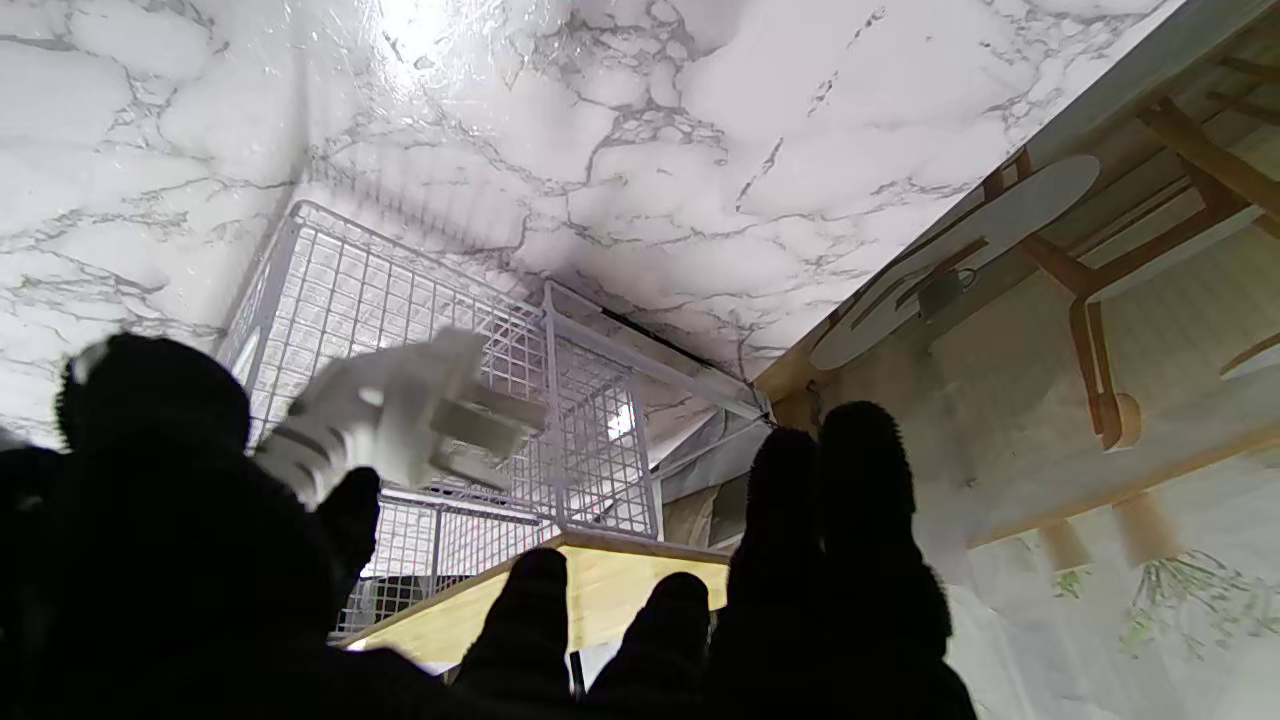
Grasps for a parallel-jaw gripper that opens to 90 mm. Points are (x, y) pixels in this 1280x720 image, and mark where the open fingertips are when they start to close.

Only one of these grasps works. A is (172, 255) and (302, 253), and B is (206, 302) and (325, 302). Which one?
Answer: B

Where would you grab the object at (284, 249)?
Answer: [[261, 274], [297, 325]]

